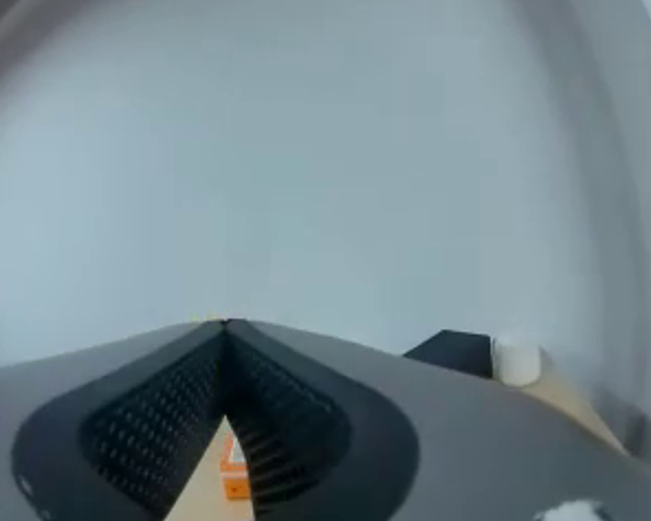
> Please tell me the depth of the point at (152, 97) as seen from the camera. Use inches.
34.4 in.
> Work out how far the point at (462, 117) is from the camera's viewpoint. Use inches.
29.0 in.
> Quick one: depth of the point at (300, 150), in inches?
32.4 in.
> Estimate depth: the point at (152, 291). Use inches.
38.7 in.
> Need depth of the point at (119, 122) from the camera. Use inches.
35.9 in.
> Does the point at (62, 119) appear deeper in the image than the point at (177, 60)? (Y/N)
Y.
